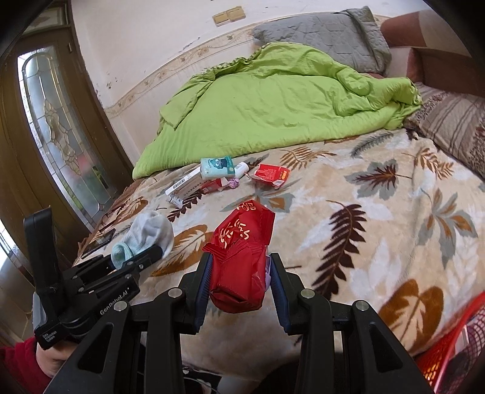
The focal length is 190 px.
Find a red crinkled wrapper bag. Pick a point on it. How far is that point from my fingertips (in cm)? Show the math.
Where the fingertips would meet: at (241, 260), depth: about 12.9 cm
Red crinkled wrapper bag: at (239, 258), depth: about 10.7 cm
Forward = object depth - fingertip depth = 10.7 - 12.9 = -2.2 cm
Right of the fingertips: about -0.1 cm
Down from the fingertips: about -0.8 cm
Total distance = sqrt(forward^2 + right^2 + down^2) = sqrt((-2.2)^2 + (-0.1)^2 + (-0.8)^2) = 2.3 cm
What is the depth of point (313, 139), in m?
0.508
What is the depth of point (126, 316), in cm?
5.6
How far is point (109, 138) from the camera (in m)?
1.008
